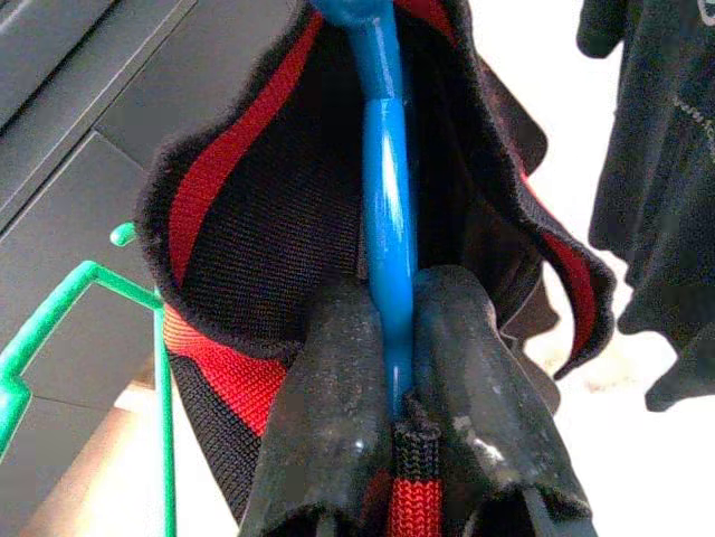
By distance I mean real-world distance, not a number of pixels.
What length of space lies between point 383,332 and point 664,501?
74.6 cm

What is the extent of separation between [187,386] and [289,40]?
7.2 centimetres

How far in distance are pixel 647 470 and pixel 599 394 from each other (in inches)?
4.58

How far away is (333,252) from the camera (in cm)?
10.9

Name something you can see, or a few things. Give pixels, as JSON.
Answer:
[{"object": "blue hanger", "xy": [384, 168]}]

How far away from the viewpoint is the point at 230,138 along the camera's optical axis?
0.076 m

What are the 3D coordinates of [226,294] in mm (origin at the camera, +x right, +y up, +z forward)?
(-26, -5, 86)

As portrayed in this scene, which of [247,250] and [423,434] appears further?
[247,250]

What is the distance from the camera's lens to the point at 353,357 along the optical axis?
6.5 cm

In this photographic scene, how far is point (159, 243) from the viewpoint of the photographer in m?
0.067

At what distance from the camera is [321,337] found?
0.233 feet

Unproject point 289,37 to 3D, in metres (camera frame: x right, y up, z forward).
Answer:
(-0.012, 0.039, 0.076)

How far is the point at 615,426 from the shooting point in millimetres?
677

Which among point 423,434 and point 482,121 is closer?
point 423,434

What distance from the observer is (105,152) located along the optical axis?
594mm

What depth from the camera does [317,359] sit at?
66mm

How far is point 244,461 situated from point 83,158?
2.025 ft
